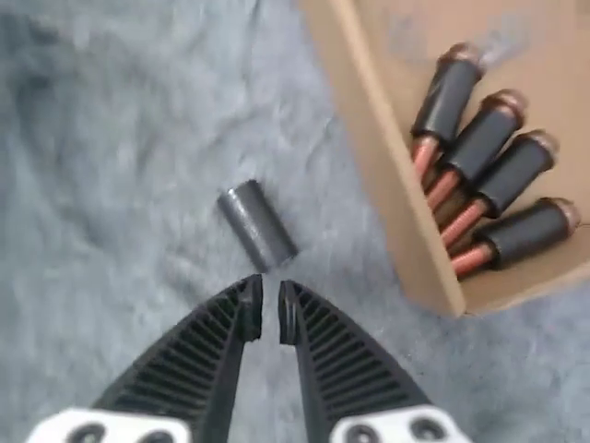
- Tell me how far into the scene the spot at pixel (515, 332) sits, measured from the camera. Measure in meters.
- About 0.194 metres.
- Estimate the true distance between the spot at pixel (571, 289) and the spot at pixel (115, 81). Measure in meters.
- About 0.232 metres.
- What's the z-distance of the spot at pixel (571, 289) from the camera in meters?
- About 0.203 metres.
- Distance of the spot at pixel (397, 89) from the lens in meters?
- About 0.200 metres.
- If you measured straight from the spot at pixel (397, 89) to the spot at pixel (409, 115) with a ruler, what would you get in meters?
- About 0.014 metres.
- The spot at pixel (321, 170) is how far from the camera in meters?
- About 0.188 metres.
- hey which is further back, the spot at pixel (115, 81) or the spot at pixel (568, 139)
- The spot at pixel (568, 139).
